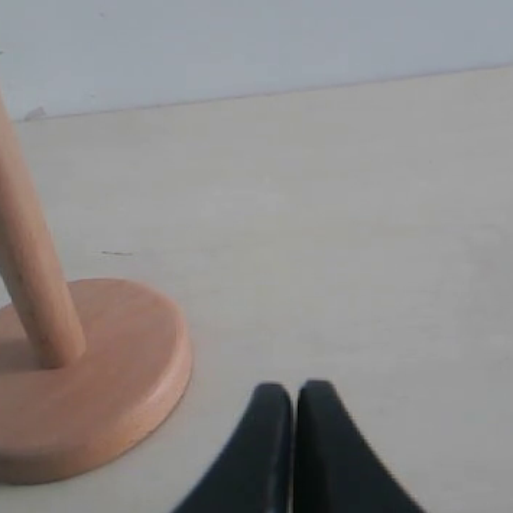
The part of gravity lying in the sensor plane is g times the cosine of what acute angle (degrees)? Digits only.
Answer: 35
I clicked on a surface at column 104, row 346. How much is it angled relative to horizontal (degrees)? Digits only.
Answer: 1
